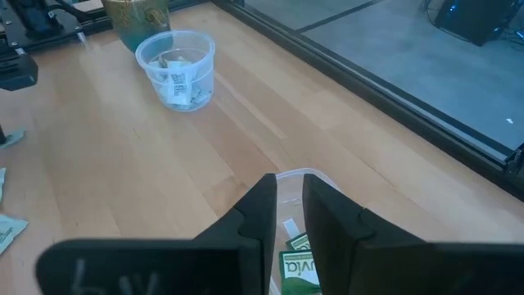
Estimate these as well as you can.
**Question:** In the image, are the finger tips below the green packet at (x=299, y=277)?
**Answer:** No.

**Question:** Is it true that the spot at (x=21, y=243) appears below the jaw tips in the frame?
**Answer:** Yes.

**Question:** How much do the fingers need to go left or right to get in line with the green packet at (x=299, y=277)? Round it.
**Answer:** 2 cm right, roughly.

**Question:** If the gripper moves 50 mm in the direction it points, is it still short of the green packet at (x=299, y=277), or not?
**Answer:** Yes.

